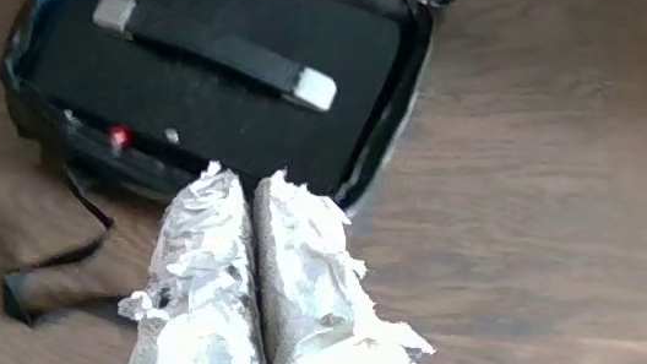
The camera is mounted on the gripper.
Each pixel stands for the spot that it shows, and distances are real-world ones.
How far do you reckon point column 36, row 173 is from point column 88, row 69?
Roughly 166 mm.

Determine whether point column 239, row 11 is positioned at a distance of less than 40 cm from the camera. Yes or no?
No.

